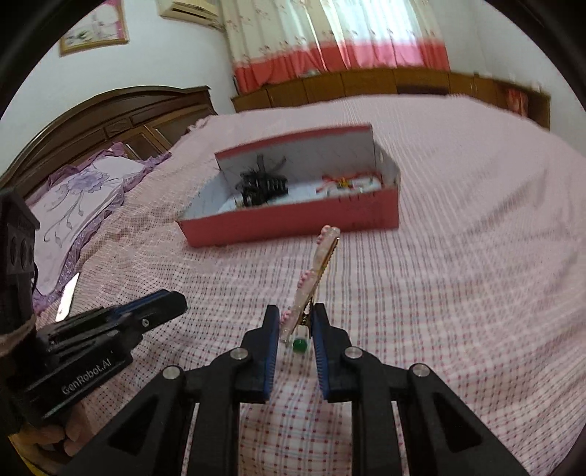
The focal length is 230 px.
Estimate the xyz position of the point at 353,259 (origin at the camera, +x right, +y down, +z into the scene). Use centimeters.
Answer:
(5.5, 0.5, 20.2)

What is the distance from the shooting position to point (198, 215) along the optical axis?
0.32 metres

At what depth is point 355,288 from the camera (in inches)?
6.85

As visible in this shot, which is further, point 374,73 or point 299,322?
point 374,73

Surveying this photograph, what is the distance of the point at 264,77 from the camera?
5.972 feet

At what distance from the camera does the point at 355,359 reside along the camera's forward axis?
0.07 metres

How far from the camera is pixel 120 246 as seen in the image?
0.37 m

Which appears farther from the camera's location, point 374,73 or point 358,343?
point 374,73

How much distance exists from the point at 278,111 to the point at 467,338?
127.2 centimetres

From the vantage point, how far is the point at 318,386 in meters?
0.12

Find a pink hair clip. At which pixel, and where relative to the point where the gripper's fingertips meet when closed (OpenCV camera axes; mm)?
(316,273), offset (11, -26, -10)

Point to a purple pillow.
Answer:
[81, 205]

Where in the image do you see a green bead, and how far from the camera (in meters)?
(299, 345), 0.146 meters

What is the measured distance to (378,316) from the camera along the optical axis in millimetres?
150

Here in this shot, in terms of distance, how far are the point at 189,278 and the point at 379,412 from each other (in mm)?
239

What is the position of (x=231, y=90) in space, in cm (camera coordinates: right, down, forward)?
(-67.4, -176.7, 189.1)

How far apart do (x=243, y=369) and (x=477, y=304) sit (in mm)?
167

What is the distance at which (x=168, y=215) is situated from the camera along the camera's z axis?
1.292ft

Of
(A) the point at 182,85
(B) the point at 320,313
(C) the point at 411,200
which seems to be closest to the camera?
(B) the point at 320,313

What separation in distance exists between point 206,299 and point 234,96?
99.22 inches
